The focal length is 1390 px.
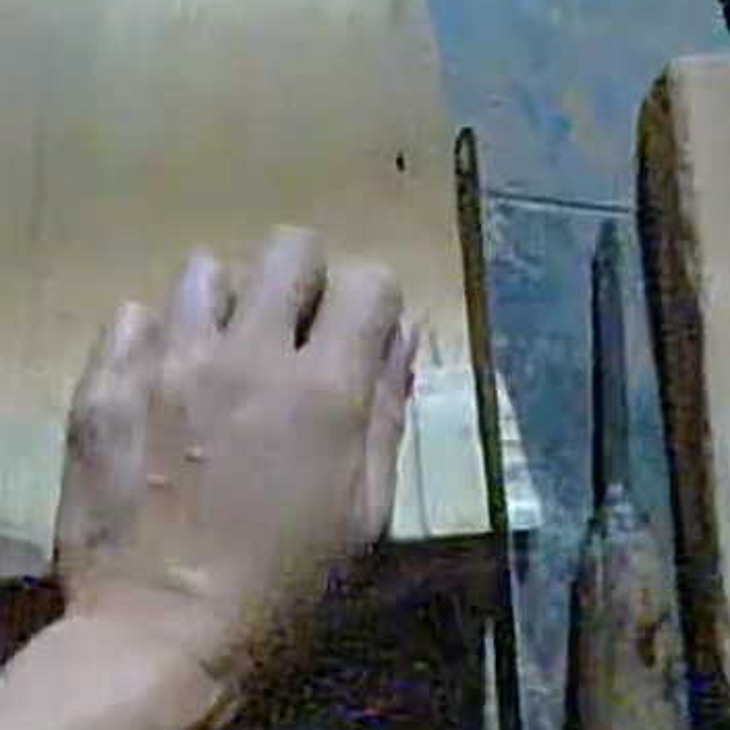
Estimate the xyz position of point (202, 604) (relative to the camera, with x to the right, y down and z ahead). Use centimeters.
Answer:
(-4.1, 6.1, 34.7)

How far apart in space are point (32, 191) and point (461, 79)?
163mm

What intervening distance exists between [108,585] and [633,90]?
0.274 m

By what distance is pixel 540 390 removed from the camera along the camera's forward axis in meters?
0.486

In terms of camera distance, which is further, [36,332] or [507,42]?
[507,42]

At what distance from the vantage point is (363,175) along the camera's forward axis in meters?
0.460

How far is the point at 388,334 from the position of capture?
387 millimetres

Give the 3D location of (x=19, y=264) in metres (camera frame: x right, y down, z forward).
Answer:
(-0.109, -0.032, 0.436)

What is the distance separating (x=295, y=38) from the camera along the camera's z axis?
0.459m

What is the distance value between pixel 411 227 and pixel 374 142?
0.030 m

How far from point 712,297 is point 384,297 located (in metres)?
0.131

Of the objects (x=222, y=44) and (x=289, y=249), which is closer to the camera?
(x=289, y=249)

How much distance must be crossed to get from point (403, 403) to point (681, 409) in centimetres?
13.5

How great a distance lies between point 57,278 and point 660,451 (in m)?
0.212

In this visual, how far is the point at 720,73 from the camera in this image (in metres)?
0.472

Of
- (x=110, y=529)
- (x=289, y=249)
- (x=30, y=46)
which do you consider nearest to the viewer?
(x=110, y=529)

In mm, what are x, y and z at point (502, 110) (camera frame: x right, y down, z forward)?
(49, -90, 509)

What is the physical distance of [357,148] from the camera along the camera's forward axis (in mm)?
461

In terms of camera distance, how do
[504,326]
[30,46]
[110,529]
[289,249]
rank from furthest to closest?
1. [504,326]
2. [30,46]
3. [289,249]
4. [110,529]

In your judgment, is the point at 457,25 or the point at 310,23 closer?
the point at 310,23

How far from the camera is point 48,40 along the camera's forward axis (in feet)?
1.454

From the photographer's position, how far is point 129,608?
13.71 inches

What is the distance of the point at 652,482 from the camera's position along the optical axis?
47.8 centimetres
